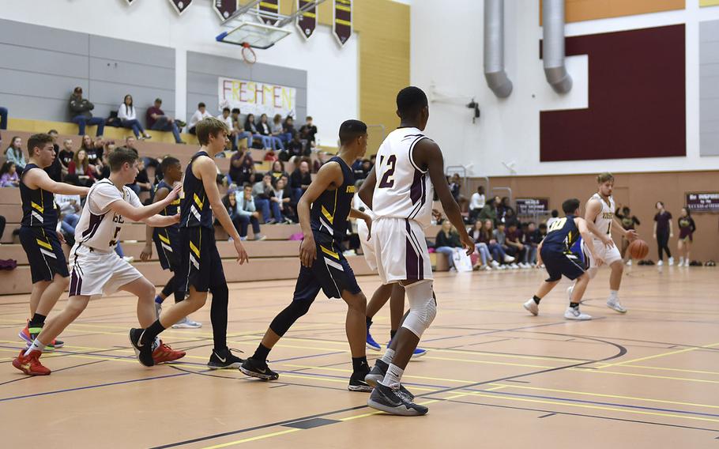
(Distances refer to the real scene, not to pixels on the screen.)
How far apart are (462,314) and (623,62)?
2106 centimetres

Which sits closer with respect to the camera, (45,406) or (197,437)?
(197,437)

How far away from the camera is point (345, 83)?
3027 cm

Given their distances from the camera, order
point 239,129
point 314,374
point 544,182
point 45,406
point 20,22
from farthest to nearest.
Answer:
point 544,182 > point 239,129 > point 20,22 > point 314,374 > point 45,406

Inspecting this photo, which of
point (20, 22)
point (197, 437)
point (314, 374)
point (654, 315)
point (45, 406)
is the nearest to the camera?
point (197, 437)

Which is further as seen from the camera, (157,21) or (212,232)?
(157,21)

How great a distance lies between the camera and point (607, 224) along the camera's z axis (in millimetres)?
11102

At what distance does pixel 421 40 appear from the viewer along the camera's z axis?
33.1m

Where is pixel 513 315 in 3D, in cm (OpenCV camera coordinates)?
(207, 121, 1102)

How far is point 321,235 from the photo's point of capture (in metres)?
5.80

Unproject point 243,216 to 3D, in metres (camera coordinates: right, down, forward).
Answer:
(-2.66, -0.17, 18.95)

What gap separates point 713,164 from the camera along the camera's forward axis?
28.1 metres

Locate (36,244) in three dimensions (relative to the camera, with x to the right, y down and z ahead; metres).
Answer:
(-2.99, 0.19, 7.62)

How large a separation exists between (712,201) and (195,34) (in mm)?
18070

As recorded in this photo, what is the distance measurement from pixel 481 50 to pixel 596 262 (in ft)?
71.3

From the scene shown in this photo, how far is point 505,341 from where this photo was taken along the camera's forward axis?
8.16 meters

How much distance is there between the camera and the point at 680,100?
28438mm

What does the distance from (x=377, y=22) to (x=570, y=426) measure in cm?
2840

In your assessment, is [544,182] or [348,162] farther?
[544,182]

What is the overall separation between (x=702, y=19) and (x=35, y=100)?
70.7 ft

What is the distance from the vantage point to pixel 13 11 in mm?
21062

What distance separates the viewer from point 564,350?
7531 mm

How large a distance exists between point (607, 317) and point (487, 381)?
17.9 ft
